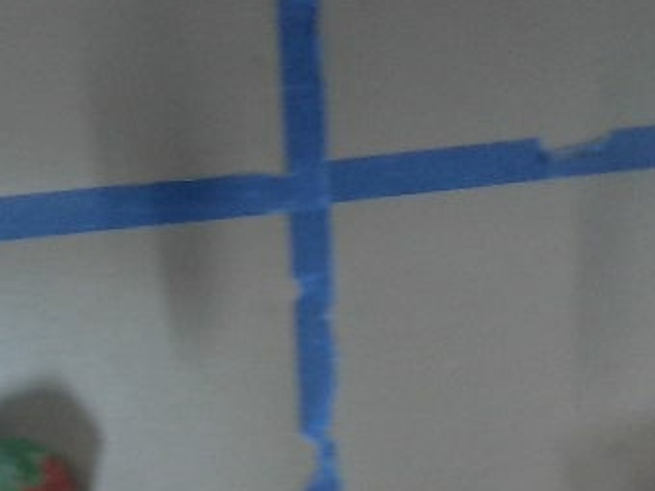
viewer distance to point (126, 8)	7.5 inches
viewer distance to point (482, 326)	8.6 inches
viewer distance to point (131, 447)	8.3 inches
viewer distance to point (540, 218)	8.5 inches
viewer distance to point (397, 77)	8.0 inches
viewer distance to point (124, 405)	8.2 inches
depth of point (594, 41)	8.2 inches
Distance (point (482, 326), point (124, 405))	3.5 inches
